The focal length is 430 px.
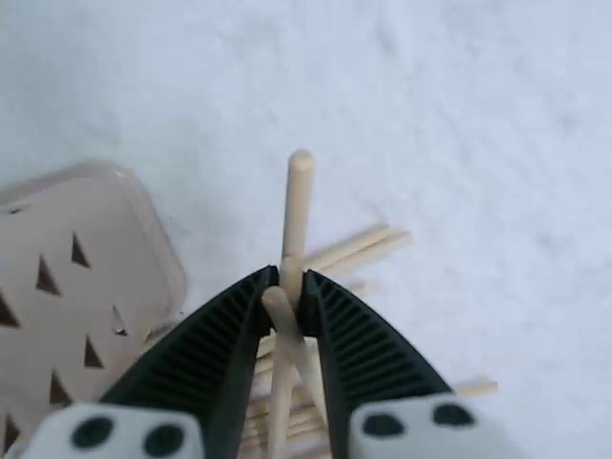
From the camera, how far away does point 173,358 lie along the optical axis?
0.308 feet

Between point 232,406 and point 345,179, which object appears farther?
point 345,179

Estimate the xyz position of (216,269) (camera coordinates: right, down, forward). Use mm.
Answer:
(-35, 19, 178)

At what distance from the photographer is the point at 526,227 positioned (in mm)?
157

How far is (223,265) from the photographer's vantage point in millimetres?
177

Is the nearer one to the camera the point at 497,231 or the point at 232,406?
the point at 232,406

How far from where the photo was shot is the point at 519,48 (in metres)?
0.133

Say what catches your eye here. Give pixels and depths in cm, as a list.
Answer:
- basket [92,245]: 13.9 cm

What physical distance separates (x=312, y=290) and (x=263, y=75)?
73mm

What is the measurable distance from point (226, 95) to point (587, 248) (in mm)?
140

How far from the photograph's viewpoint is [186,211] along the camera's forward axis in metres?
0.169

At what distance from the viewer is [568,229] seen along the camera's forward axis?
155 mm

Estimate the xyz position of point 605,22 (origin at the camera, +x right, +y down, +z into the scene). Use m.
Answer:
(0.090, -0.059, 0.127)

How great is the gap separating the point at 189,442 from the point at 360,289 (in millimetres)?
112

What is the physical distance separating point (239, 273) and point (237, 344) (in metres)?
0.079

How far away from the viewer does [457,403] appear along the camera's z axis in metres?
0.080

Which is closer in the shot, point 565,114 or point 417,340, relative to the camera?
point 565,114

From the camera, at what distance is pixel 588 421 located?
7.58 inches
